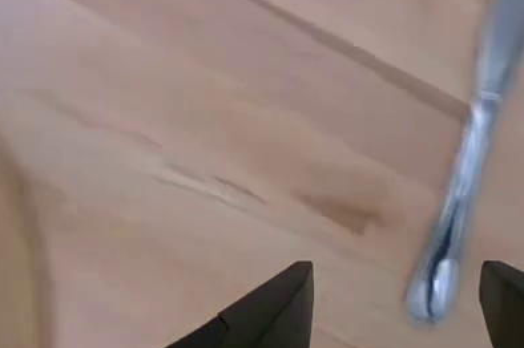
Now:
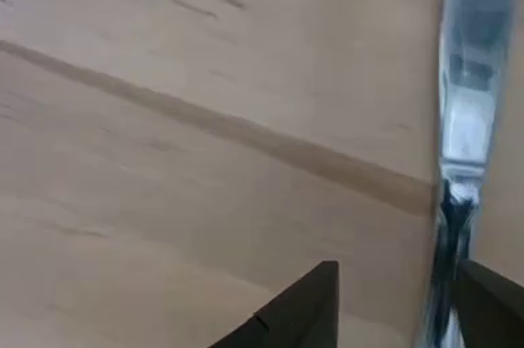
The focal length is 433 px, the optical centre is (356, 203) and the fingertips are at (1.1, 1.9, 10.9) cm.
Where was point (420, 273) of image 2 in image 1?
[448, 153]
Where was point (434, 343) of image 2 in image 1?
[452, 213]
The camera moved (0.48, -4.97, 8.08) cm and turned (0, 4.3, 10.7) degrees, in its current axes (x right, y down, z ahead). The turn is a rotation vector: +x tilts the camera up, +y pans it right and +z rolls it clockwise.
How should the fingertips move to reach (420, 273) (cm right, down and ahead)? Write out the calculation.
Same point in image 1: (448, 153)
Lens distortion: small
With the camera's turn undone = (448, 153) rotated by (0, -4.3, -10.7) degrees = (404, 141)
Shift in y = 141 - 273 = -132 px
Pixels from centre = 141 - 203 = -62 px
Depth = (focal length * move down - pixels from centre * move ahead) / shift = (433 * (-4.97) - (-62) * 8.08) / (-132) = (-2152.01 - (-500.96)) / (-132) = -1651.05 / (-132) = 12.5 cm
Right of the camera = (x - centre x) * depth / focal length = (420 - 356) * 12.5 / 433 = 1.8 cm
Down from the camera = (y - centre y) * depth / focal length = (273 - 203) * 12.5 / 433 = 2.0 cm
Offset = (right, down, depth) - fingertips = (1.8, 2.0, 12.5) - (1.1, 1.9, 10.9) = (0.7, 0.1, 1.6) cm
Between the fingers? maybe
